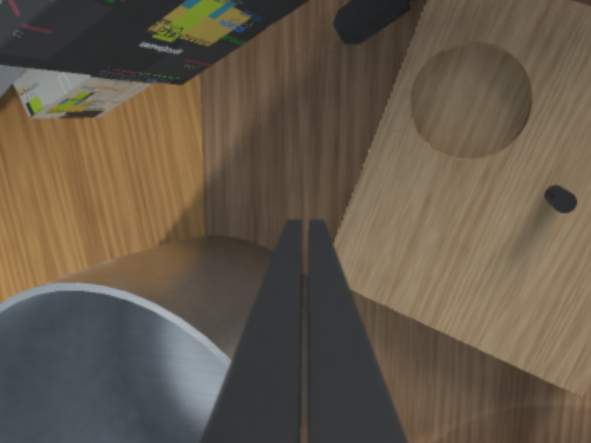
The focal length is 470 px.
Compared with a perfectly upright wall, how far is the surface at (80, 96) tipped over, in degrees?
0°
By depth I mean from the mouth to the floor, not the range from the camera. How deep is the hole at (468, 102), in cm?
1.0 cm
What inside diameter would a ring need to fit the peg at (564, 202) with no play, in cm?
0.9 cm
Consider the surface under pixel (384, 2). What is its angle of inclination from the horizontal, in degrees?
0°
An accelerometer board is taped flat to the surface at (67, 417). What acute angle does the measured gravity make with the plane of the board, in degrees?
5°
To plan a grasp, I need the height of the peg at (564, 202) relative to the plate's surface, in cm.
1.9 cm
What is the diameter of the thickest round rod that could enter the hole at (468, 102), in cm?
5.4 cm
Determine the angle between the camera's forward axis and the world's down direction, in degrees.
23°
